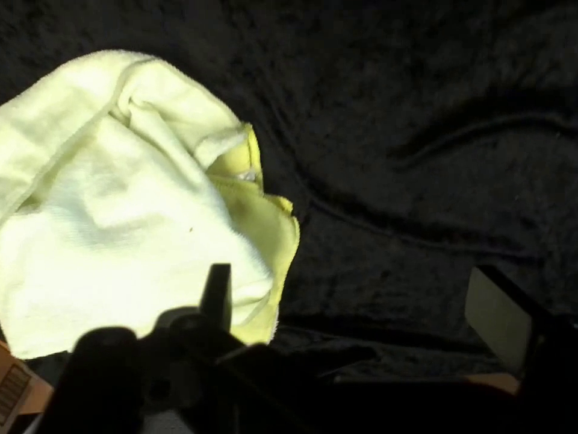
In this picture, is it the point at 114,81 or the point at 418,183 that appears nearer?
the point at 114,81

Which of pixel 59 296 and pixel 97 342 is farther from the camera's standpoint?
pixel 59 296

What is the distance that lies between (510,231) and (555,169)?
67mm

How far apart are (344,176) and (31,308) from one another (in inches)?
10.53

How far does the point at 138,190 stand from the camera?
1.011 ft

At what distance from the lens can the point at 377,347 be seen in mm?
513

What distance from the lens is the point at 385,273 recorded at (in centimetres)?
44.7

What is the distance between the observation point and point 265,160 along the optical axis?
37.6 centimetres

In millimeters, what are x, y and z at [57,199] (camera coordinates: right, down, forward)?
(-162, -12, 303)

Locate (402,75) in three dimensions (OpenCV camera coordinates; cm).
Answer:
(8.0, -10.1, 31.9)

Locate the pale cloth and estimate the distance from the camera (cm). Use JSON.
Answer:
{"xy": [103, 234], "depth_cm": 31.0}

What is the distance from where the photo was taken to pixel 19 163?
0.29 m

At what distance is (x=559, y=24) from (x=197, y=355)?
309mm

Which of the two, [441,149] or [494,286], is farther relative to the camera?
[441,149]

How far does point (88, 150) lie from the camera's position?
307 millimetres

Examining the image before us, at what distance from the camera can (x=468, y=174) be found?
366 mm

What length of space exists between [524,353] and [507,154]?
0.26m

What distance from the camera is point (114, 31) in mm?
319
